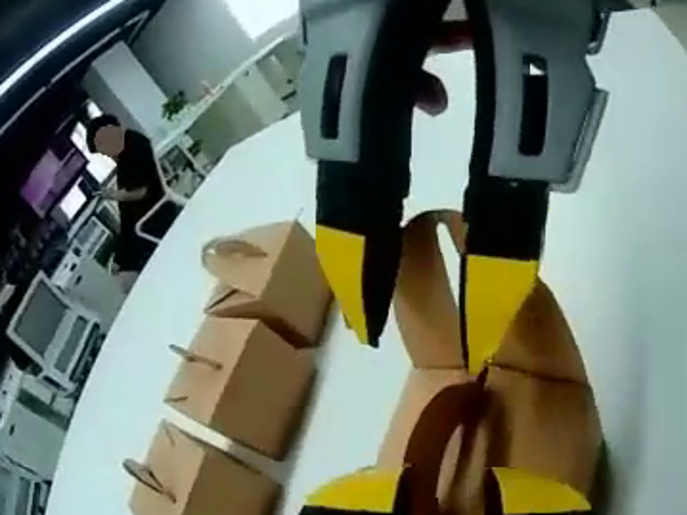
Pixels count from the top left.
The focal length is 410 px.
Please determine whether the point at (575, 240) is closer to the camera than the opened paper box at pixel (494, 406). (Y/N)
N

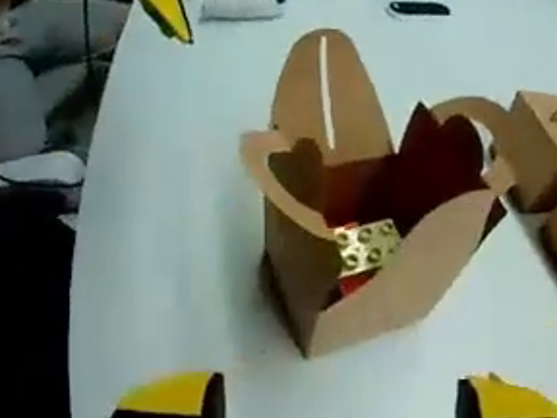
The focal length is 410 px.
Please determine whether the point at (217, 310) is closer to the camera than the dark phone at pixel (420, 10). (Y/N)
Y

